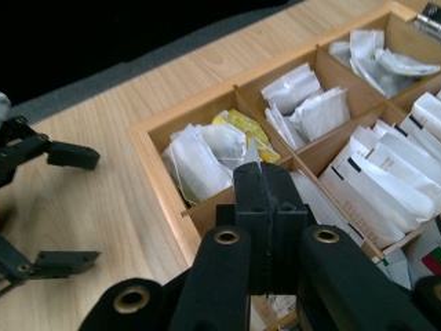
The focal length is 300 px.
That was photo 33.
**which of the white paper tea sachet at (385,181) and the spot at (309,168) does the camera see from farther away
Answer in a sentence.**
The spot at (309,168) is deeper.

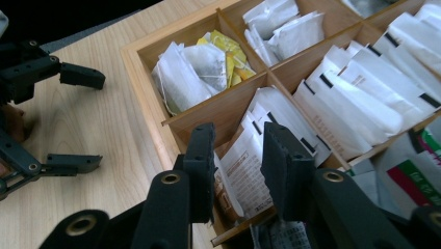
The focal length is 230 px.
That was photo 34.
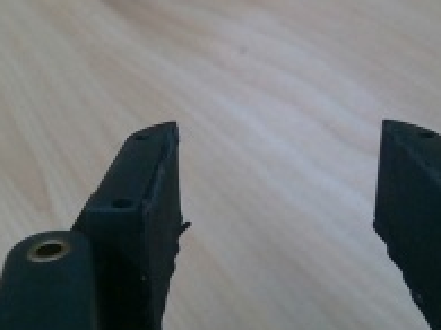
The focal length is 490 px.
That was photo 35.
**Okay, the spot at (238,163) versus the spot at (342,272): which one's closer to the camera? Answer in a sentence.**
The spot at (342,272) sits closer.

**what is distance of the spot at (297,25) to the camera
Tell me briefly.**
Looks like 0.238 meters.

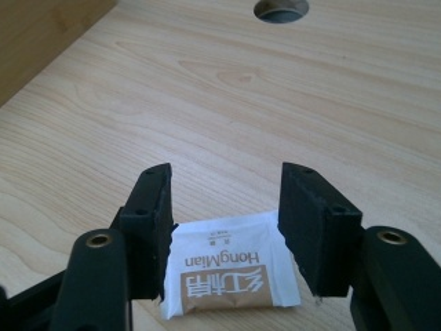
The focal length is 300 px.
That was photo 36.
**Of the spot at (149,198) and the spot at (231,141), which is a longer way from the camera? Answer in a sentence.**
The spot at (231,141) lies farther out.

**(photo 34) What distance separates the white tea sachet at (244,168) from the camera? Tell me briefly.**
About 0.143 meters from the camera.

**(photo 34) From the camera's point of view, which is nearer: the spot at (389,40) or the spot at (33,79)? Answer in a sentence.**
The spot at (389,40) is closest.

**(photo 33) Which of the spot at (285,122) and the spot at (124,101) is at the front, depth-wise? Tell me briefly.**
The spot at (285,122).

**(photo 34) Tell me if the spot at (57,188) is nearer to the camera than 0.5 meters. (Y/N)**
Y

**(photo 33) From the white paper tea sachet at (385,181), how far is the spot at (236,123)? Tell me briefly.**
~0.094 meters

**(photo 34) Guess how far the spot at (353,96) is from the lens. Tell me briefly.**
Looks like 0.121 meters.

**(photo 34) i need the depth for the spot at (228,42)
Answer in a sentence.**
The depth is 0.157 meters.

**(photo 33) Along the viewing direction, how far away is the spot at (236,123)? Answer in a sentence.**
I'd estimate 0.195 meters.

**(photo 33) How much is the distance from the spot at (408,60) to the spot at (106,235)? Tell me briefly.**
Straight line: 0.262 meters.

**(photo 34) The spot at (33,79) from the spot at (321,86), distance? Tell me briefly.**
About 0.244 meters, straight-line.

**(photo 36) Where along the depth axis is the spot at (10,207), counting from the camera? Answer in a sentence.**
The depth is 0.193 meters.

